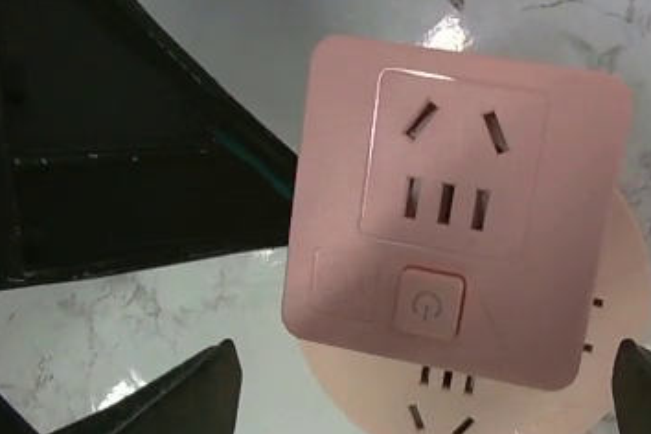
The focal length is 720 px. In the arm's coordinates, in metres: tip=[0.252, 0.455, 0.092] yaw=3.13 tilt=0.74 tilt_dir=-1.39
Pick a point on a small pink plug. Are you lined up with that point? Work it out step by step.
Small pink plug: pixel (458, 173)
Going straight down, the gripper lands at: (423, 363)
Offset right in the image ≈ 0.009 m
Offset up in the image ≈ 0.039 m
Image right, in the arm's axes = (cos(yaw), sin(yaw)) = (cos(3.13), sin(3.13)) = (-1.000, 0.012)
Image up, in the arm's axes = (-sin(yaw), cos(yaw)) = (-0.012, -1.000)
Move = offset right · image right + offset up · image up = 0.009 · (-1.000, 0.012) + 0.039 · (-0.012, -1.000) = (-0.009, -0.039) m
New position = tip + move = (0.252, 0.455) + (-0.009, -0.039) = (0.243, 0.416) m
Distance to move = √((-0.009)² + (-0.039)²) = 0.040 m
Lined up (within 0.02 m)? 0.040 ≥ 0.02, so no
